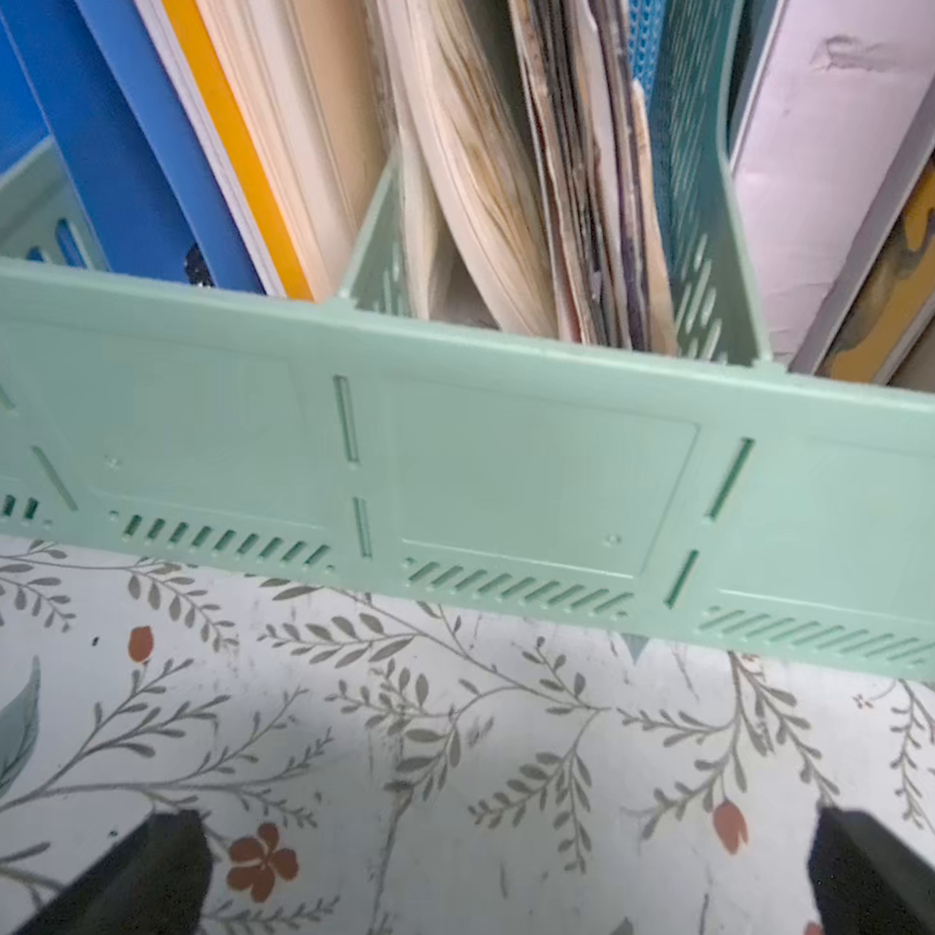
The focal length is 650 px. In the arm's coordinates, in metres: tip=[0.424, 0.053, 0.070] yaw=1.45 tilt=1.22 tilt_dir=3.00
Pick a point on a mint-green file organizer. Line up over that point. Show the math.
Mint-green file organizer: pixel (715, 500)
Going straight down, the gripper lands at: (482, 931)
Offset right in the image ~ 0.047 m
Offset up in the image ~ 0.063 m
Image right, in the arm's axes = (cos(yaw), sin(yaw)) = (cos(1.45), sin(1.45)) = (0.121, 0.993)
Image up, in the arm's axes = (-sin(yaw), cos(yaw)) = (-0.993, 0.121)
Move = offset right * image right + offset up * image up = 0.047 * (0.121, 0.993) + 0.063 * (-0.993, 0.121) = (-0.057, 0.054) m
New position = tip + move = (0.424, 0.053) + (-0.057, 0.054) = (0.367, 0.107) m
Length of the move = sqrt((-0.057)**2 + 0.054**2) = 0.079 m
Lined up already (within 0.02 m)? 0.079 >= 0.02, so no
